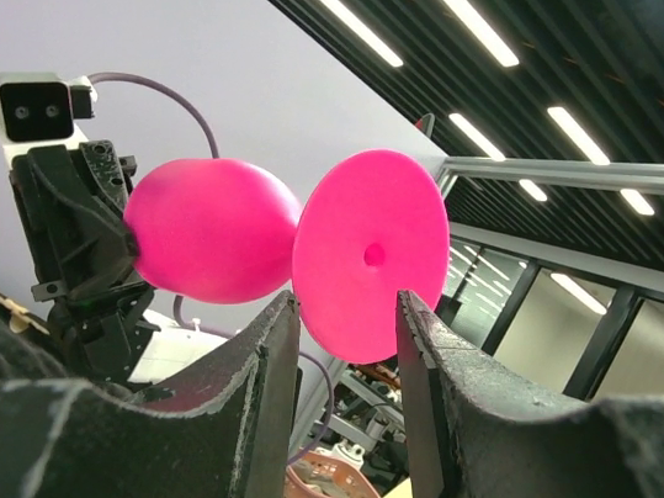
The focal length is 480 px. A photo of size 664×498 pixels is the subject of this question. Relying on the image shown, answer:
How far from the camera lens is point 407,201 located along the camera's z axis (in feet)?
0.533

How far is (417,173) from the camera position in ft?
0.530

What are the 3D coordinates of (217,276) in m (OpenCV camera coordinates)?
(-0.053, 0.013, 0.225)

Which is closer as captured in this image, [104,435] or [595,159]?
[104,435]

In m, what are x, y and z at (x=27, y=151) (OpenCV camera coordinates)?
(-0.192, -0.062, 0.304)

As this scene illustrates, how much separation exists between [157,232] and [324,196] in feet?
0.391

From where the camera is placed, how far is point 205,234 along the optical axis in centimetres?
21.9

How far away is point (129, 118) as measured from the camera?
75.3 centimetres

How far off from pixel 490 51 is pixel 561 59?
1.170 ft

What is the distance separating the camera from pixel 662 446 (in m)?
0.031

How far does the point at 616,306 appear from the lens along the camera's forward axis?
13.243 feet

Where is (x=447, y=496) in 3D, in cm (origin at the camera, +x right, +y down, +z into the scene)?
(1.7, 3.7, 7.2)

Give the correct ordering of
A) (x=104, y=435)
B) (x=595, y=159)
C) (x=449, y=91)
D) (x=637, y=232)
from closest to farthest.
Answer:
(x=104, y=435) → (x=595, y=159) → (x=449, y=91) → (x=637, y=232)

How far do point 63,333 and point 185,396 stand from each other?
0.380 m

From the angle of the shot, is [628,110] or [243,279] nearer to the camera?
[243,279]

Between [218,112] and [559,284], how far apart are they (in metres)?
4.325

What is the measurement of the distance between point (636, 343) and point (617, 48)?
2775mm

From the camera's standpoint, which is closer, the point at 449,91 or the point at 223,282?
the point at 223,282

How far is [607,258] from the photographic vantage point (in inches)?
167.86

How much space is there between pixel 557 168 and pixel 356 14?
2.551 metres

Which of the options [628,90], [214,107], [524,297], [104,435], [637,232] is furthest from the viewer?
[524,297]

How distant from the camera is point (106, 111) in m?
0.737

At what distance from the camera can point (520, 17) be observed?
219.0 cm
